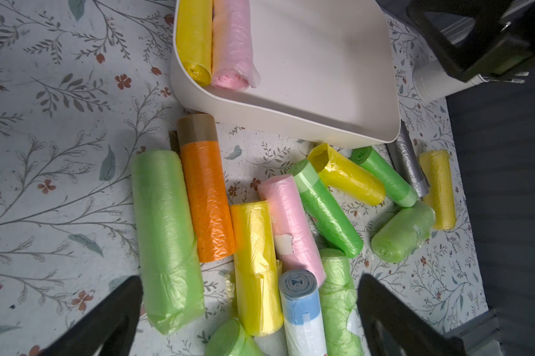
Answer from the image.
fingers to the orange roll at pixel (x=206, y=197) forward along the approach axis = 12.5 centimetres
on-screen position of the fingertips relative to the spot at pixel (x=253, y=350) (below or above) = above
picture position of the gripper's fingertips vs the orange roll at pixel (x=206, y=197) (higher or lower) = lower
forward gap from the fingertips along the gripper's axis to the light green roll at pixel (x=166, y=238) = 8.4 centimetres
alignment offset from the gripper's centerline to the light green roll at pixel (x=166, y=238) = left 7.3 centimetres, then down 5.7 centimetres
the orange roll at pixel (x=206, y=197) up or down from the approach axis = down
